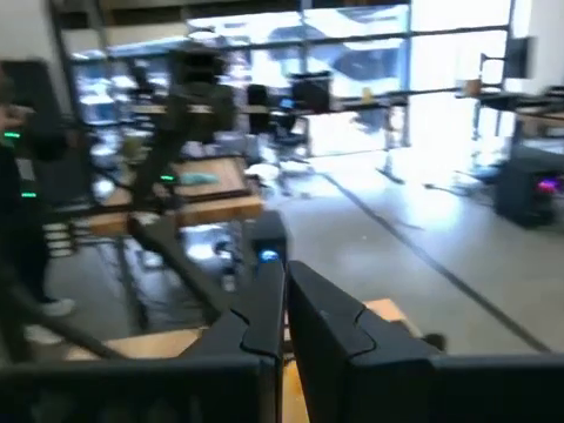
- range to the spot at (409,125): 508.0 cm
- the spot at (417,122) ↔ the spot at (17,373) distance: 547.2 cm
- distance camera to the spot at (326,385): 7.1 cm
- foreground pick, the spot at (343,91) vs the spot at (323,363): the spot at (323,363)
